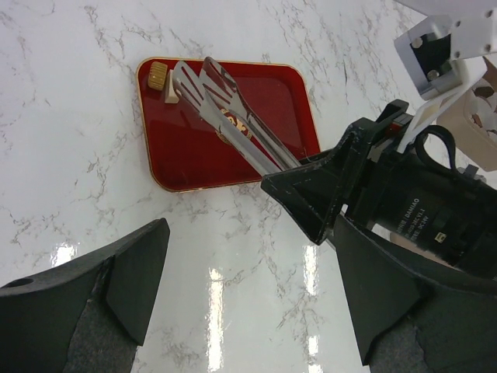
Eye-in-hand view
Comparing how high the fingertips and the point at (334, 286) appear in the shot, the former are higher.
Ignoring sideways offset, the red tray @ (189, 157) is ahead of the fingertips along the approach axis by 188 mm.
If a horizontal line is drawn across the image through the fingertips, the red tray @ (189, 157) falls above it.
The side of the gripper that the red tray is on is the left.
